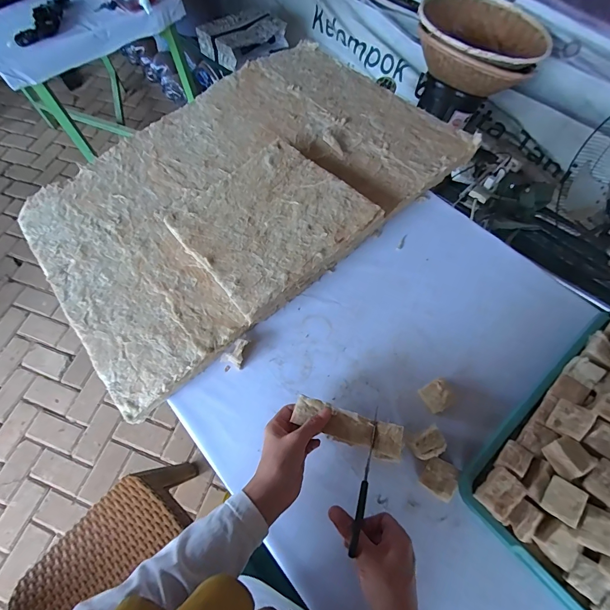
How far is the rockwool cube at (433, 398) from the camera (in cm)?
49.7
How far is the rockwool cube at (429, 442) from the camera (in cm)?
46.4
